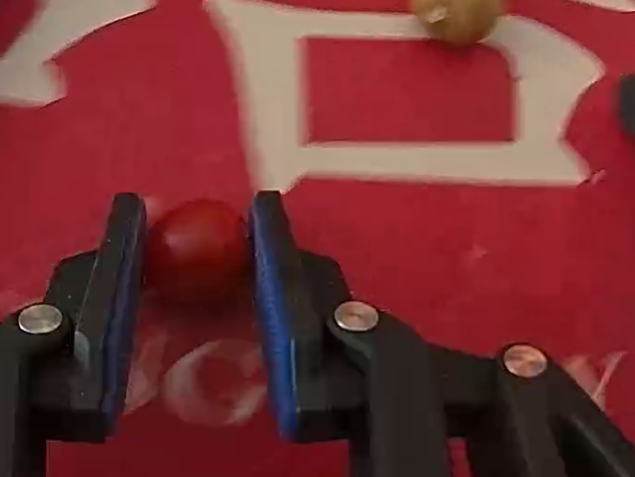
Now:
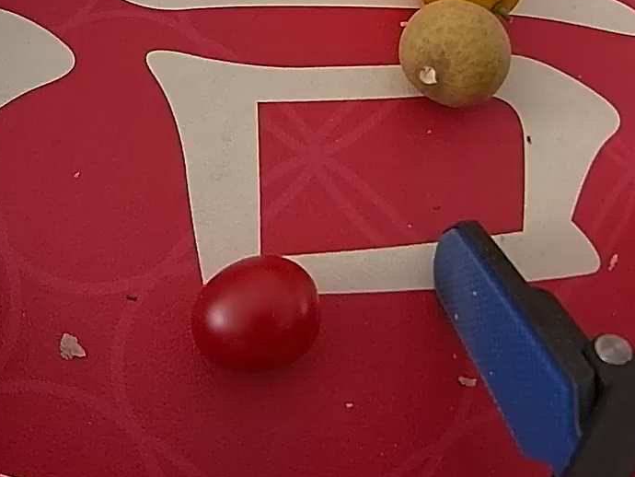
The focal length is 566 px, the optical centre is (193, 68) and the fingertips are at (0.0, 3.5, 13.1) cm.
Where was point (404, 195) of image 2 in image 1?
[417, 110]
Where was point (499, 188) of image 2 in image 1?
[496, 111]
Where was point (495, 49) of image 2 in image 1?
out of view
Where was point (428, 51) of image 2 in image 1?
out of view
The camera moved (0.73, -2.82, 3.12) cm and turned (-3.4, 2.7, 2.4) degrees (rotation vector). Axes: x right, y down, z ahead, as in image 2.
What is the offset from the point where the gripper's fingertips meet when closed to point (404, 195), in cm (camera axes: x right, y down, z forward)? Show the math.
Same point in image 1: (417, 110)
Lens distortion: large, but it has little effect on this depth
With the camera's turn undone = (417, 110) rotated by (3.4, -2.7, -2.4) degrees = (387, 67)
Parallax in y = 67 - 195 = -128 px
Pixels from centre = 67 - 68 = -1 px
Depth = (focal length * move down - pixels from centre * move ahead) / parallax = (566 * (-2.82) - (-1) * 3.12) / (-128) = (-1596.12 - (-3.12)) / (-128) = -1593 / (-128) = 12.4 cm
Right of the camera ~ 5.0 cm
Down from the camera ~ 3.0 cm
From the fingertips = (right, down, depth) - fingertips = (5.0, 3.0, 12.4) - (0.0, 3.5, 13.1) = (5.0, -0.5, -0.7) cm
Between the fingers? maybe
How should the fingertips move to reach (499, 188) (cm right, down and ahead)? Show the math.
Same point in image 1: (496, 111)
Lens distortion: too large to triangulate
Depth ~ 11.8 cm
Right of the camera ~ 7.2 cm
Down from the camera ~ 2.8 cm
From the fingertips = (right, down, depth) - fingertips = (7.2, 2.8, 11.8) - (0.0, 3.5, 13.1) = (7.2, -0.7, -1.3) cm
Between the fingers? no
